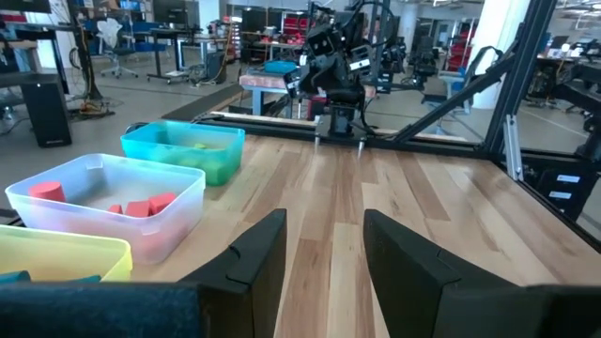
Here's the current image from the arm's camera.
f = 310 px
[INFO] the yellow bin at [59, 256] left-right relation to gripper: left
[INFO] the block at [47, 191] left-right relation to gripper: left
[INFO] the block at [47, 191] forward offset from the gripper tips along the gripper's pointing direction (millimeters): 210
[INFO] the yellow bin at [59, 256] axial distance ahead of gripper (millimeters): 127
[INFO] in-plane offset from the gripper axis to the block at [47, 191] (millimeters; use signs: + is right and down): [-295, 79]
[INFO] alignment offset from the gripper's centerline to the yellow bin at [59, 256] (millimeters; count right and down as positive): [-225, 106]
